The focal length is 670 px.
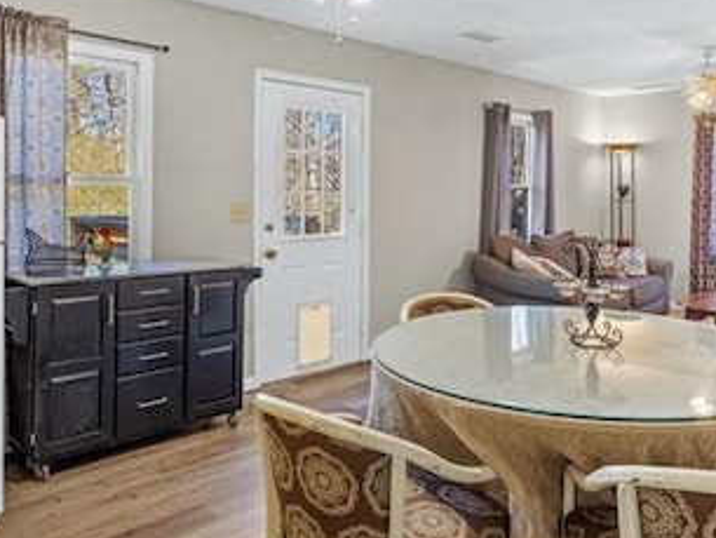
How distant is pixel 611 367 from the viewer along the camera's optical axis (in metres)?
2.12

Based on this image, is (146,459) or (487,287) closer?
(146,459)

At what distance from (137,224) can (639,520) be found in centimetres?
333

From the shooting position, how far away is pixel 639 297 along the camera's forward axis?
19.9ft

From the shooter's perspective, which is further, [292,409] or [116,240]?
[116,240]

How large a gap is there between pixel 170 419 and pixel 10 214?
134 centimetres

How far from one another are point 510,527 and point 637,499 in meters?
0.59

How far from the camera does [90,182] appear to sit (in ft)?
12.7

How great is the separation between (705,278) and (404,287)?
354 cm

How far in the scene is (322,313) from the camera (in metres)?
5.11

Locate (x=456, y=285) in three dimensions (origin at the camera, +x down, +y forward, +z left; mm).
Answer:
(129, 6190, -919)

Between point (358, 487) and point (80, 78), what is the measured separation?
3.10 metres

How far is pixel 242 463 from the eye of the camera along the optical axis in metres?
3.47

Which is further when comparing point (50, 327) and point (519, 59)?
point (519, 59)

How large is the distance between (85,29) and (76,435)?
2.16m

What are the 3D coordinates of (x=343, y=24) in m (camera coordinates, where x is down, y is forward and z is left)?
(-1.76, 4.66, 0.10)

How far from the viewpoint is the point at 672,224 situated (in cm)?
748

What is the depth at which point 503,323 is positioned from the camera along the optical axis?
278 cm

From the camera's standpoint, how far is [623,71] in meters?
6.20

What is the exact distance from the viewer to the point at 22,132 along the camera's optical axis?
11.2 ft

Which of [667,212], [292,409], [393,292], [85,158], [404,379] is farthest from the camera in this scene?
[667,212]

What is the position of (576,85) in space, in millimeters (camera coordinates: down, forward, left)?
(-2027, 7105, -2407)

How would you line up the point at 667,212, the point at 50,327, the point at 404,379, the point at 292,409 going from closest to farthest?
1. the point at 292,409
2. the point at 404,379
3. the point at 50,327
4. the point at 667,212
